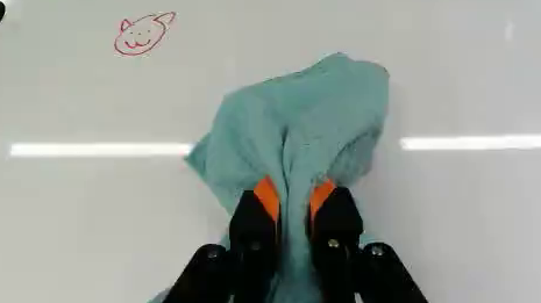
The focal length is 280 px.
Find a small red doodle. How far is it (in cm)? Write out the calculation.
Position in the image: (137, 36)
Edge pixels: (115, 40), (167, 30)
Size in pixels = √((167 - 115)² + (40 - 30)²) = 53 px
True size ≈ 6.5 cm
Depth = focal length · true size / size in pixels = 280 · 6.5 / 53 = 34.3 cm
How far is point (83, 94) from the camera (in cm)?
30.5
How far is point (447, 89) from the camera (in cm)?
27.3
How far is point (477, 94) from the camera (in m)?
0.269
